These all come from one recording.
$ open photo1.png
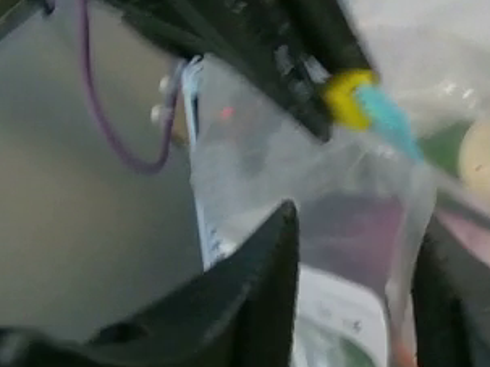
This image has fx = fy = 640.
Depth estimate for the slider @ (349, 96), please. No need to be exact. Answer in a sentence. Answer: Its depth is about 13 centimeters.
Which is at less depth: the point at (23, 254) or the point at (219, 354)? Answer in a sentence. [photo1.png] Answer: The point at (219, 354) sits closer.
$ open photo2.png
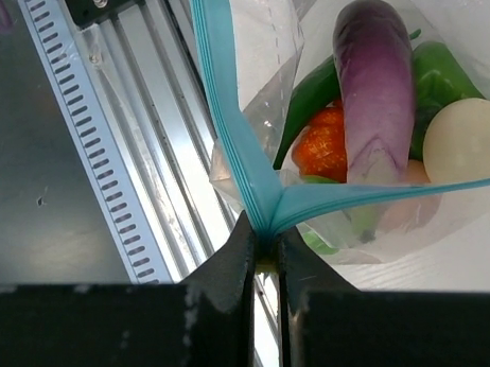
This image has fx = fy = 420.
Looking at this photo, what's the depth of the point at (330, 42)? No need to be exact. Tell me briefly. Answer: About 34 centimeters from the camera.
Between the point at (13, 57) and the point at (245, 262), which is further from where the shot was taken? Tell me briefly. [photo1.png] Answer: The point at (13, 57), by depth.
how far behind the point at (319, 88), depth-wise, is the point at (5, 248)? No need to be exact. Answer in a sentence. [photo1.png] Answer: The point at (5, 248) is farther by 50 centimeters.
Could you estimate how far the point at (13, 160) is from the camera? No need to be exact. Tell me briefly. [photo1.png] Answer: Looks like 69 centimeters.
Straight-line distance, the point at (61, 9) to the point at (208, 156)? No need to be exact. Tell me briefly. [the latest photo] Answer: Close to 20 centimeters.
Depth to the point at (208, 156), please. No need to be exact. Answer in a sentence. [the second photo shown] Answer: The camera is 38 centimeters from the point at (208, 156).
